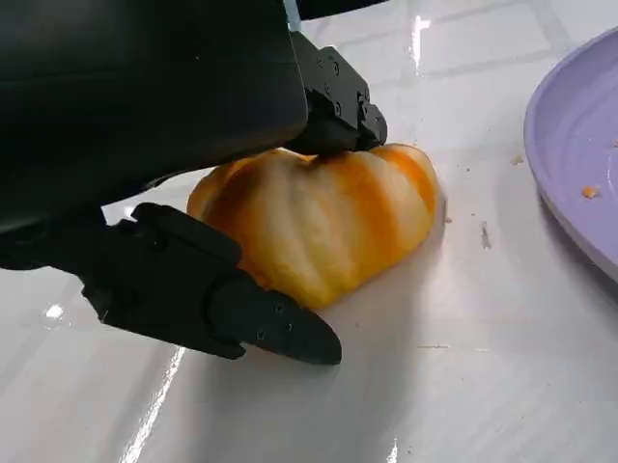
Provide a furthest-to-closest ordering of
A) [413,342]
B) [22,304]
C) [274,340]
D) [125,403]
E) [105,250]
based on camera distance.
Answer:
[22,304] > [125,403] > [413,342] > [274,340] > [105,250]

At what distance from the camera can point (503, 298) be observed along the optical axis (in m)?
0.13

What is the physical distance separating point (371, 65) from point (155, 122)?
250 millimetres

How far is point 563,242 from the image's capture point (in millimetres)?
133

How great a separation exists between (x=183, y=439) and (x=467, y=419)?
0.303 feet

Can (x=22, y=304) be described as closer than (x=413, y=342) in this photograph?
No

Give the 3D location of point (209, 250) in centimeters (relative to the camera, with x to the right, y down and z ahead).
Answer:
(-2.5, 0.4, 9.2)

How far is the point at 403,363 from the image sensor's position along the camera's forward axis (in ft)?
0.40

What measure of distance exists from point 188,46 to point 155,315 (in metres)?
0.06

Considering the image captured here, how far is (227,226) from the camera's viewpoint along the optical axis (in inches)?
4.96

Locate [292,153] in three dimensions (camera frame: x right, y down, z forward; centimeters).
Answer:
(-0.8, -2.9, 13.7)

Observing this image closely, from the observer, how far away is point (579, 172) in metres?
0.14

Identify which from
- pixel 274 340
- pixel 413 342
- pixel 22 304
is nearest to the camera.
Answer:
pixel 274 340

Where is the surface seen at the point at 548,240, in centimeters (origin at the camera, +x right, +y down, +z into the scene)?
(8.4, 0.3, 13.5)

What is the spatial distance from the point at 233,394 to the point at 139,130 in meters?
0.10

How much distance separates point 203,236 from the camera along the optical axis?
3.60 inches

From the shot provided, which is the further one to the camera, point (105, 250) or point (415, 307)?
point (415, 307)

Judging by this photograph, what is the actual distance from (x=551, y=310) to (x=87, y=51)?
0.443 ft

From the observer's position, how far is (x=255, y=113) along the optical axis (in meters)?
0.08

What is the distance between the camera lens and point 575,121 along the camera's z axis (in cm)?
15.3

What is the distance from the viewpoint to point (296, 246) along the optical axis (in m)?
0.12

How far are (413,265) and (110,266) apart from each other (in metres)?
0.11

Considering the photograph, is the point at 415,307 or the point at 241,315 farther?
the point at 415,307
